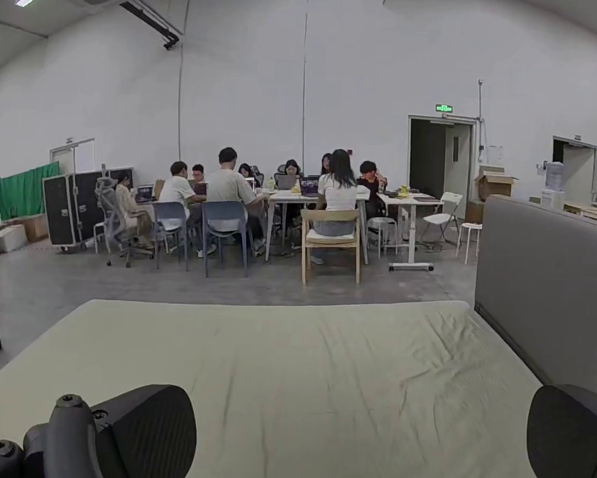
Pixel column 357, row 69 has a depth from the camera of 5.32 m.
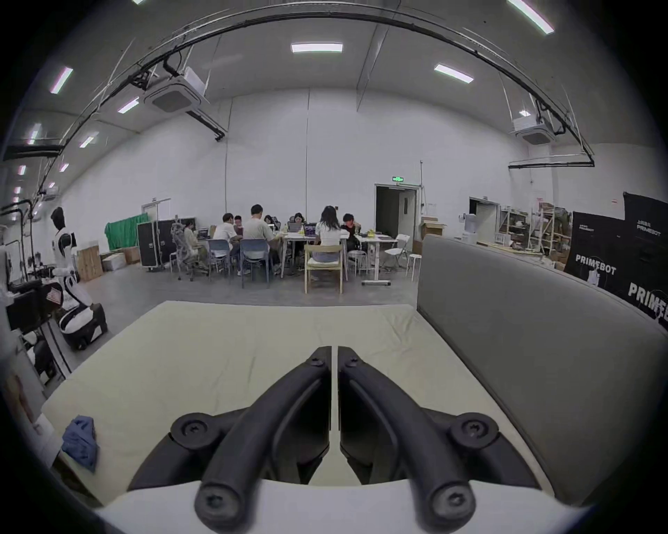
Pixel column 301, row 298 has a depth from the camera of 2.74 m.
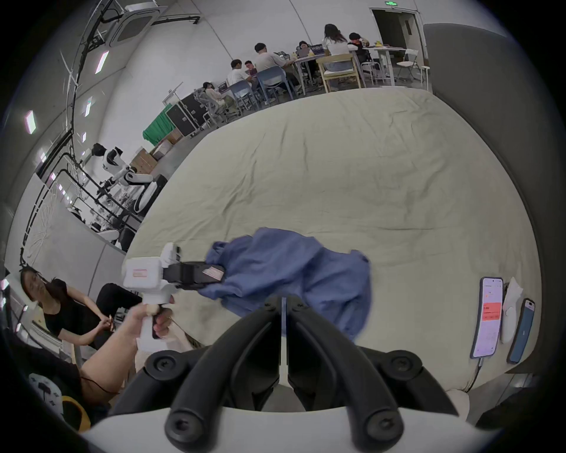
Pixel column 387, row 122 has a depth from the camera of 0.52 m.
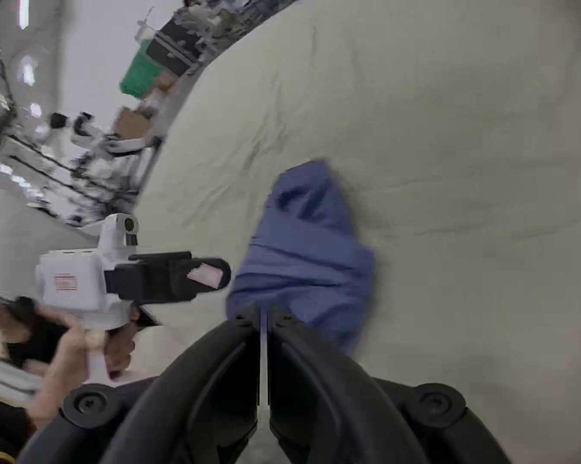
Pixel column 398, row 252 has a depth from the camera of 0.27 m.
